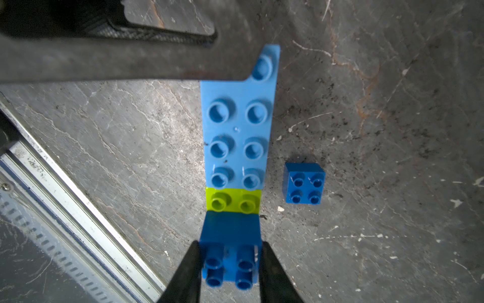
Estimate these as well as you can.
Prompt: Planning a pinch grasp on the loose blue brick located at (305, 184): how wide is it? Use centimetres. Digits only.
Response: 3.4

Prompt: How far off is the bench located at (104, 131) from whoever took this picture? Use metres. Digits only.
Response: 0.175

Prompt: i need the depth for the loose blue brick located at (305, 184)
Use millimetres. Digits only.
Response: 153

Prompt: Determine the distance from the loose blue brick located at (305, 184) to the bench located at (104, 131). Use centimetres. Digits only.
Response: 20.4

